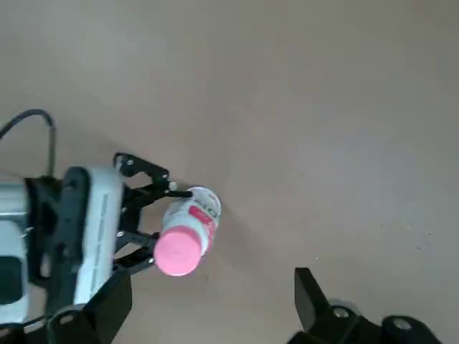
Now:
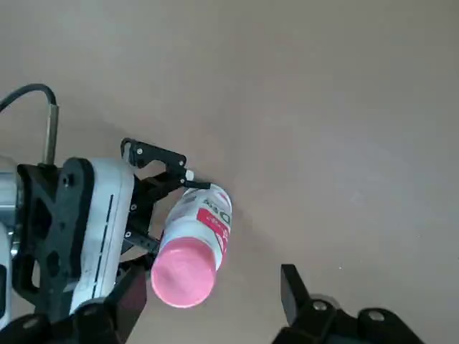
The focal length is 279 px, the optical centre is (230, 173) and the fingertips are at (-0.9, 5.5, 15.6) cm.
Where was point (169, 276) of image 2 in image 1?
[168, 252]
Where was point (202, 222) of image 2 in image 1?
[193, 215]
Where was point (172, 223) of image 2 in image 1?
[169, 216]
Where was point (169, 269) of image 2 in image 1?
[168, 246]
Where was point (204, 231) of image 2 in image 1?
[195, 222]
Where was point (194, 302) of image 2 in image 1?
[187, 270]
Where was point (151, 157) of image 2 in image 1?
[139, 168]
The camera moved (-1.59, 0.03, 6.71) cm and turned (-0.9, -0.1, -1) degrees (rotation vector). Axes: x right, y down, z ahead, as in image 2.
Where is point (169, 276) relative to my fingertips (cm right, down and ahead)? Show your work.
Same point in image 1: (168, 252)
Lens distortion: small
With the camera's turn undone = (168, 252) rotated by (0.9, 0.1, 1) degrees = (167, 246)
Shift in y = 246 − 276 = -30 px
Pixels from centre = 246 − 173 = 73 px
Depth = (focal length × move down − pixels from centre × move ahead) / shift = (279 × 0.03 − 73 × 6.71) / (-30) = (8.37 − 489.83) / (-30) = -481.46 / (-30) = 16.0 cm
Right of the camera = (x − centre x) × depth / focal length = (169 − 230) × 16.0 / 279 = -3.5 cm
Down from the camera = (y − centre y) × depth / focal length = (276 − 173) × 16.0 / 279 = 5.9 cm
From the fingertips = (right, down, depth) − fingertips = (-3.5, 5.9, 16.0) − (-0.9, 5.5, 15.6) = (-2.6, 0.4, 0.4) cm
Between the fingers? maybe
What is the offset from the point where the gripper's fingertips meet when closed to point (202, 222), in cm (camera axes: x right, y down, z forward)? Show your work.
Same point in image 1: (193, 215)
Lens distortion: small
With the camera's turn undone = (193, 215) rotated by (0.9, 0.1, 1) degrees = (193, 210)
Shift in y = 210 − 222 = -12 px
Pixels from centre = 210 − 173 = 37 px
Depth = (focal length × move down − pixels from centre × move ahead) / shift = (279 × 0.03 − 37 × 6.71) / (-12) = (8.37 − 248.27) / (-12) = -239.9 / (-12) = 20.0 cm
Right of the camera = (x − centre x) × depth / focal length = (202 − 230) × 20.0 / 279 = -2.0 cm
Down from the camera = (y − centre y) × depth / focal length = (222 − 173) × 20.0 / 279 = 3.5 cm
From the fingertips = (right, down, depth) − fingertips = (-2.0, 3.5, 20.0) − (-0.9, 5.5, 15.6) = (-1.1, -2.0, 4.4) cm
Between the fingers? no
